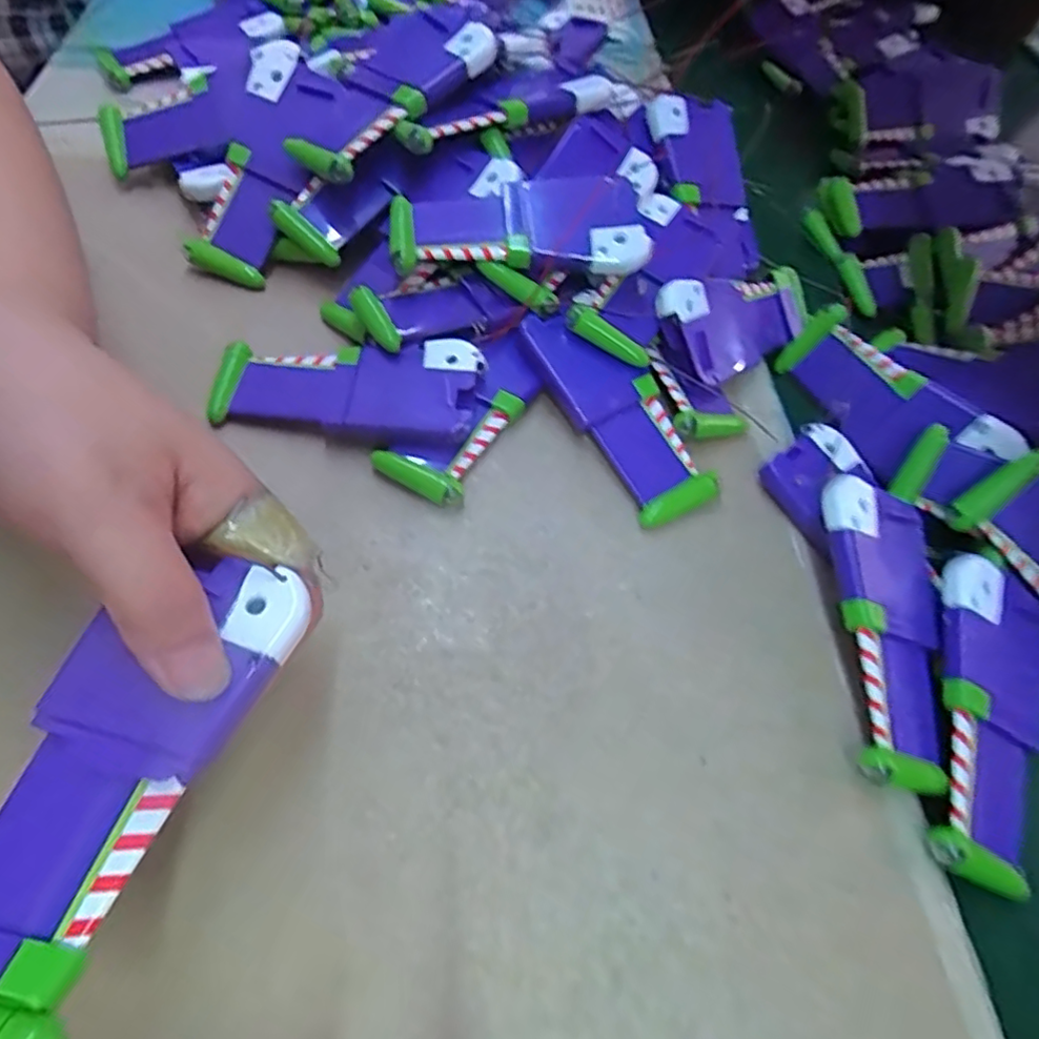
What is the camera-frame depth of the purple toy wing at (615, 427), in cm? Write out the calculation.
Edge pixels: (551, 316), (688, 513)
Real size parallel to the image plane ≈ 11.3 cm
Size in the image = √((688 - 551)² + (513 - 316)²) = 240 px
Focal length ≈ 630 px
Distance = focal length · real size / size in the image = 630 · 11.3 / 240 = 29.7 cm
